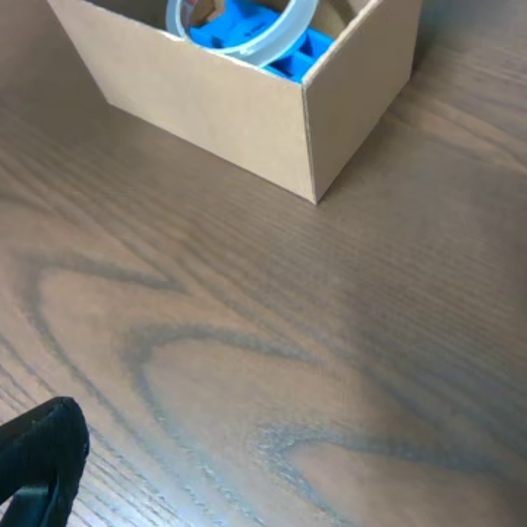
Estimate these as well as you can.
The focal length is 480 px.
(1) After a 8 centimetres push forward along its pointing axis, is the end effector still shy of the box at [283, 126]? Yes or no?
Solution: yes
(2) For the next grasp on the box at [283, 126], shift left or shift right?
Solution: The answer is left.
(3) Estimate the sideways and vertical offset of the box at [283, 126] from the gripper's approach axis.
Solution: It's 1.8 centimetres to the left and 3.0 centimetres up in the gripper's frame.
